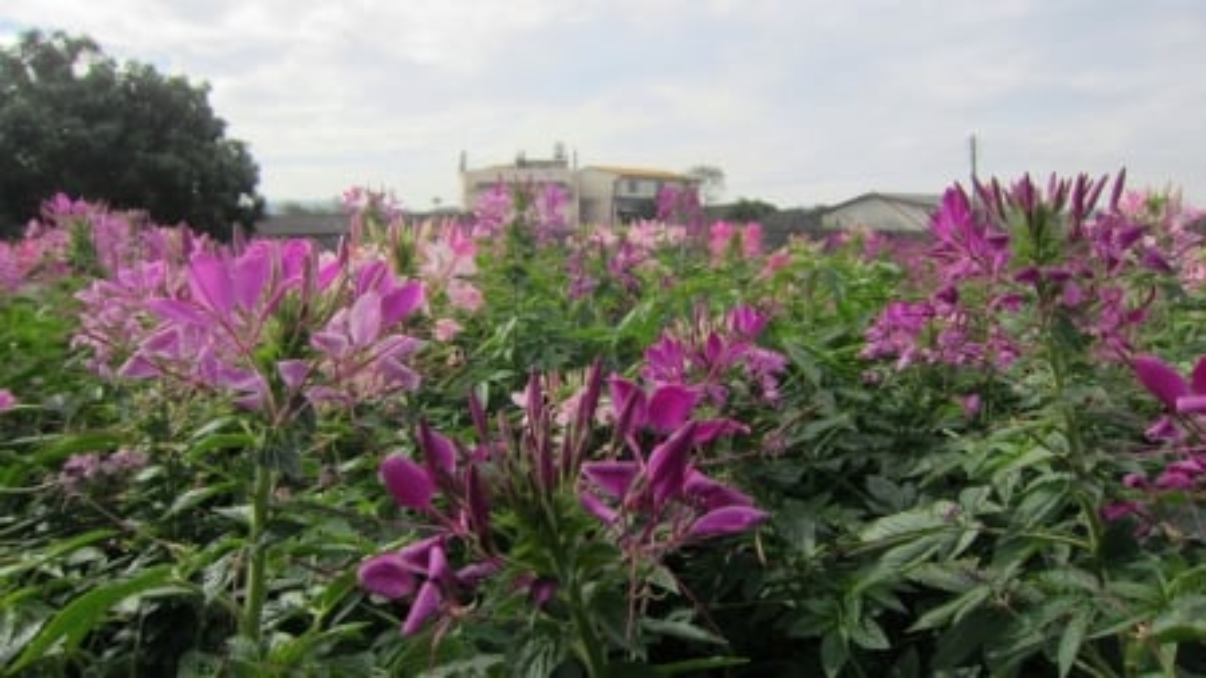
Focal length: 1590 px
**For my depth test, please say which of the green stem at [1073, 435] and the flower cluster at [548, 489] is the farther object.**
That would be the green stem.

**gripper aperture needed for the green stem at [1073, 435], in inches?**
About 0.3 inches across.

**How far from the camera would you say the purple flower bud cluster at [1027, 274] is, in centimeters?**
The purple flower bud cluster at [1027, 274] sits about 86.2 centimeters away.

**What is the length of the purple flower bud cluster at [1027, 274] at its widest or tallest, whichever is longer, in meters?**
0.186 meters end to end.

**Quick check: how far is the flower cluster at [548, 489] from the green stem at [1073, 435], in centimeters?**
Close to 33.5 centimeters.

